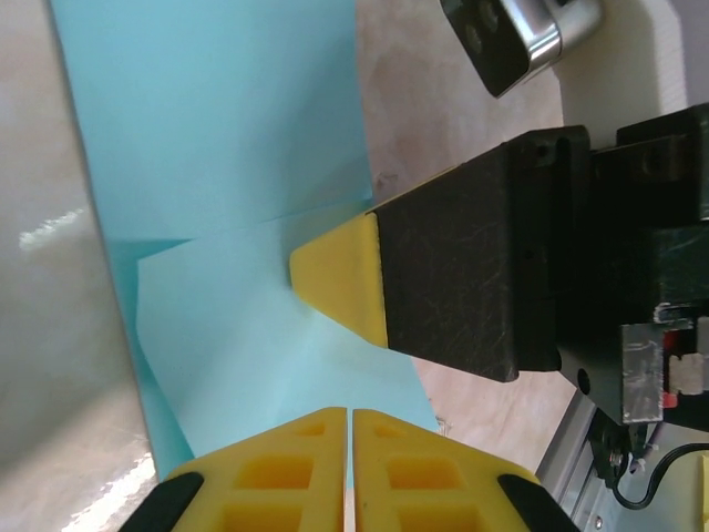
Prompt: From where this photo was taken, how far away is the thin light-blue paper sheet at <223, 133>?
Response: 0.125m

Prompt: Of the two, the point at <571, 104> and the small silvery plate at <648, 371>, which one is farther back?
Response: the point at <571, 104>

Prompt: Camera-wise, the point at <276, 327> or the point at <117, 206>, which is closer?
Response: the point at <117, 206>

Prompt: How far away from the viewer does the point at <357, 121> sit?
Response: 0.160m

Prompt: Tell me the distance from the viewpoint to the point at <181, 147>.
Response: 0.117m

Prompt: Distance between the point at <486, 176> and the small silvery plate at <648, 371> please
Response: 0.051m

